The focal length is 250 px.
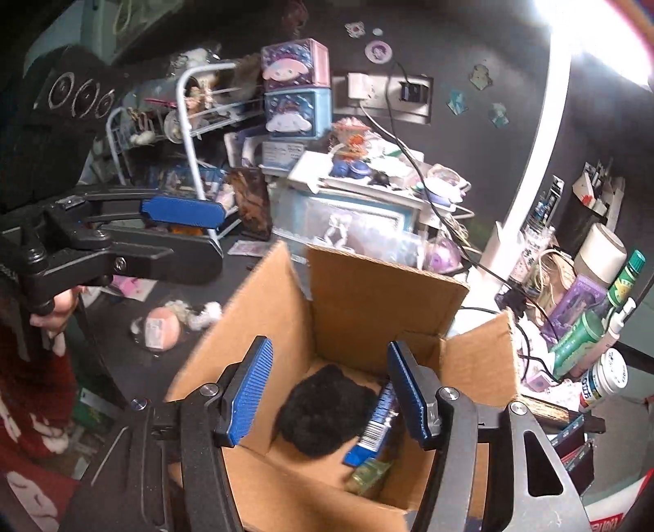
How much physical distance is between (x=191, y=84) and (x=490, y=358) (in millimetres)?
522

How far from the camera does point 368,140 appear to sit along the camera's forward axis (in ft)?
1.262

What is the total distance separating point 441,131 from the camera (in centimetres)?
37.5

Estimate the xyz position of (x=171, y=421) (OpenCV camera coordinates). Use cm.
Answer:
(-5.0, 4.6, 6.0)

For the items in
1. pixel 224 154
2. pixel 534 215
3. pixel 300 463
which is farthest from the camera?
pixel 224 154

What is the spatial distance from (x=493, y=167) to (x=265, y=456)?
570 mm

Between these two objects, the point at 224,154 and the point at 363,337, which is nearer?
the point at 363,337

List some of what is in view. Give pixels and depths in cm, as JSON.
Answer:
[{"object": "blue packet", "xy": [374, 426], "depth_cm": 22.8}, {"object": "open cardboard box", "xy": [368, 295], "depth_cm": 20.9}, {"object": "green jelly cup", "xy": [368, 475], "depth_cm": 18.6}]

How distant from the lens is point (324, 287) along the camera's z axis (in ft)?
0.731

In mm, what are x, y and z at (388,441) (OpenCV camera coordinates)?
(65, 171, 220)

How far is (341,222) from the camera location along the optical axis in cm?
36.5

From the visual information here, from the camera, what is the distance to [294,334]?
0.776 feet

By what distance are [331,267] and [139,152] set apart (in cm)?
67.4

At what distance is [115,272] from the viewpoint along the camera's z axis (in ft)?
0.218

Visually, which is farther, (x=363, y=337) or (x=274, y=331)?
(x=363, y=337)

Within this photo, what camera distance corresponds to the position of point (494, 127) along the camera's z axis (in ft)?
1.036

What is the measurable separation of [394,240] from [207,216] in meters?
0.258

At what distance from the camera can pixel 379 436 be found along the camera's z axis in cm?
22.3
